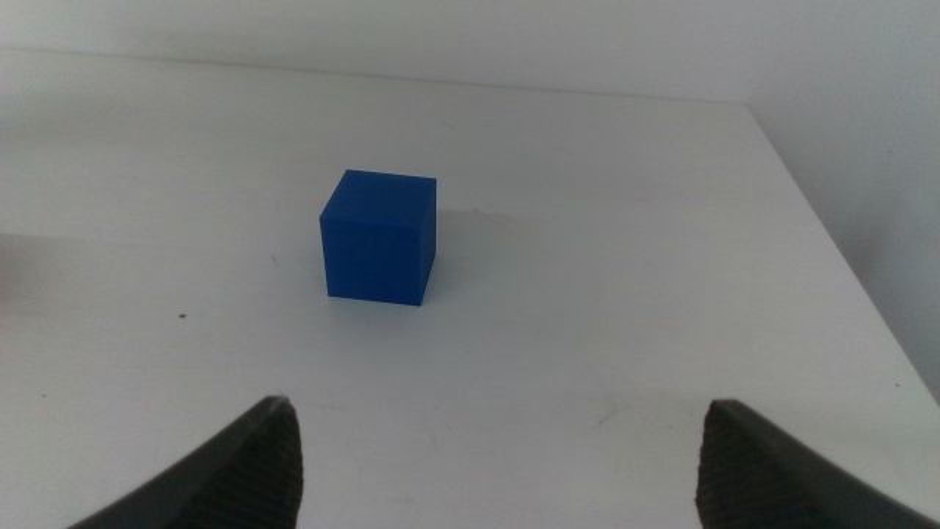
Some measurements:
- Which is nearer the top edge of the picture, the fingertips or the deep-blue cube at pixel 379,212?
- the deep-blue cube at pixel 379,212
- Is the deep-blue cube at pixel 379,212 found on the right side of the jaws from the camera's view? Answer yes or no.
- no
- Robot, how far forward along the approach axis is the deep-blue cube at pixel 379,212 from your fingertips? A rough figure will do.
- about 9 in
